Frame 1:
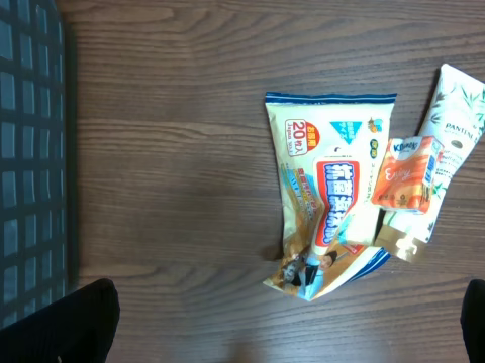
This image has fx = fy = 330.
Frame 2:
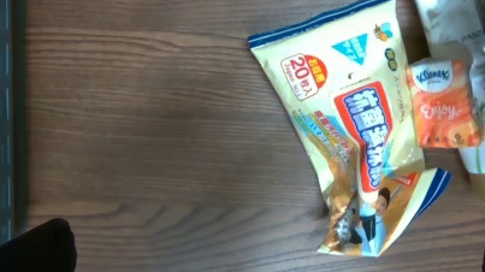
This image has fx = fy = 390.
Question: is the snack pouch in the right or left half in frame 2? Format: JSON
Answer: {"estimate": "right"}

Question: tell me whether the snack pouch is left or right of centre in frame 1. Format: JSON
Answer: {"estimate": "right"}

